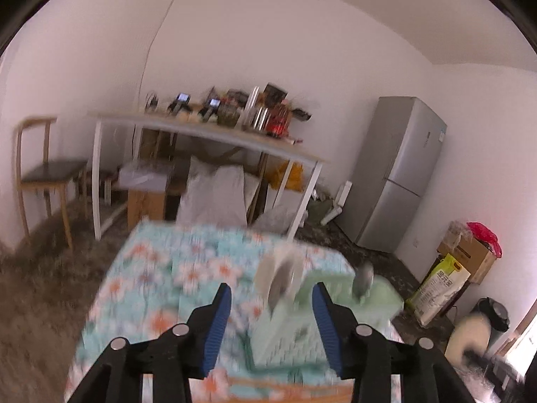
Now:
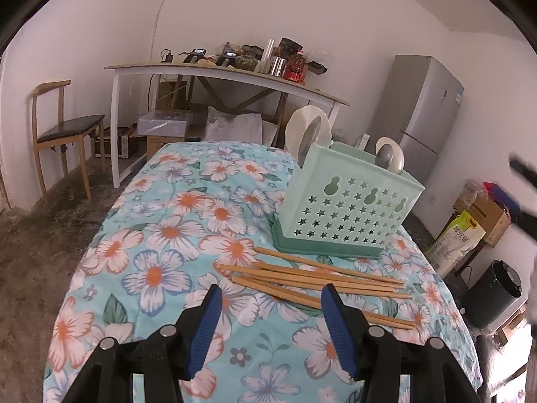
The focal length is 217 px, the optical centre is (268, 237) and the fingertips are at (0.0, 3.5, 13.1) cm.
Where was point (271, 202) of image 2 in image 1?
[245, 317]
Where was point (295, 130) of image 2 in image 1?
[264, 277]
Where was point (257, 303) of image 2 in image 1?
out of view
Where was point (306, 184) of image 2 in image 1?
[274, 333]
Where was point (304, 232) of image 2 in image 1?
[275, 362]
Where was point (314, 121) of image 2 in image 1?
[283, 262]
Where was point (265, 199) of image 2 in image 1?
[238, 316]
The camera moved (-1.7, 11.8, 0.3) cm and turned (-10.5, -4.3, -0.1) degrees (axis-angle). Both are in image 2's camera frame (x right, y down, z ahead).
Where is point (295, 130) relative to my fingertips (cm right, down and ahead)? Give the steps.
In image 1: (264, 277)
Lens distortion: too large to triangulate
Depth by eye ≈ 22.3 cm
Right of the camera ≈ 3.0 cm
Down from the camera ≈ -12.0 cm
From the fingertips = (right, down, depth) - fingertips = (3.0, -12.0, 22.3) - (0.0, 3.5, 13.1) = (3.0, -15.5, 9.2) cm
Would the fingertips close on that exact spot? no
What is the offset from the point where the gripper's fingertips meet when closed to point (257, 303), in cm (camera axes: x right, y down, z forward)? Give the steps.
In image 1: out of view, so can't triangulate
Depth by eye ≈ 19.9 cm
Right of the camera ≈ -1.1 cm
Down from the camera ≈ 6.2 cm
From the fingertips = (right, down, depth) - fingertips = (-1.1, 6.2, 19.9) - (0.0, 3.5, 13.1) = (-1.1, 2.7, 6.8) cm
Would the fingertips close on that exact spot? no
